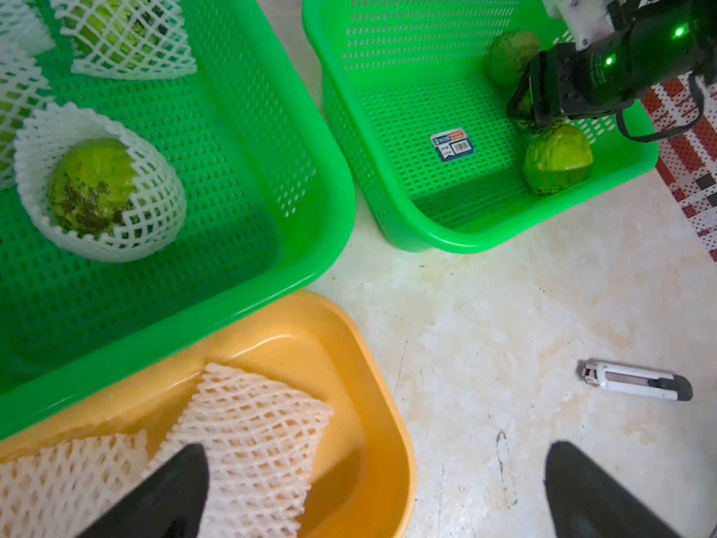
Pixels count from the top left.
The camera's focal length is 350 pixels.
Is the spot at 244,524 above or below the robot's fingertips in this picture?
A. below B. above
A. below

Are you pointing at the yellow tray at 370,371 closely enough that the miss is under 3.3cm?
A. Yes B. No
B. No

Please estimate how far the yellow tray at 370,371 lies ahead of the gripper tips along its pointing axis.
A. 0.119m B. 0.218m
A. 0.119m

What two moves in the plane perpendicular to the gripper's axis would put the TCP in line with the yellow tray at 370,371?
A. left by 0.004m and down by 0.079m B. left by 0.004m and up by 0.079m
A. left by 0.004m and down by 0.079m

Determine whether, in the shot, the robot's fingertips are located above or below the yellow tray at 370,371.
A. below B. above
A. below

